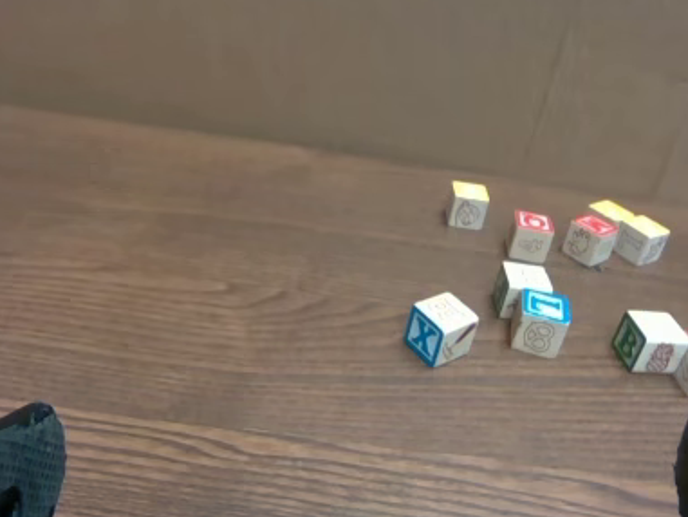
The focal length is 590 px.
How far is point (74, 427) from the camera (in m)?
0.284
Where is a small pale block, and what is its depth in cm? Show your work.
Location: (542, 319)
Edges: (531, 354), (549, 293)
Size in the image = √((549 − 531)² + (354 − 293)²) = 64 px
Real size ≈ 4.1 cm
Distance = focal length × real size / size in the image = 590 × 4.1 / 64 = 37.8 cm
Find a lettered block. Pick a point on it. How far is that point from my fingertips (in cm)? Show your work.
Where the fingertips would meet: pixel (356, 438), depth ≈ 9.5 cm
Lettered block: pixel (441, 319), depth ≈ 35.2 cm
Forward = object depth − fingertip depth = 35.2 − 9.5 = 25.7 cm
Right of the fingertips ≈ 4.8 cm
Down from the fingertips ≈ 1.9 cm
Straight-line distance = √(forward² + right² + down²) = √(25.7² + 4.8² + 1.9²) = 26.2 cm
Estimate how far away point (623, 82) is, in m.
0.580
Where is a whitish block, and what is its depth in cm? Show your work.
Location: (650, 340)
Edges: (650, 311), (650, 371)
Size in the image = 371 − 311 = 60 px
Real size ≈ 3.8 cm
Distance = focal length × real size / size in the image = 590 × 3.8 / 60 = 37.4 cm
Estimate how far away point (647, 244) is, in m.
0.492
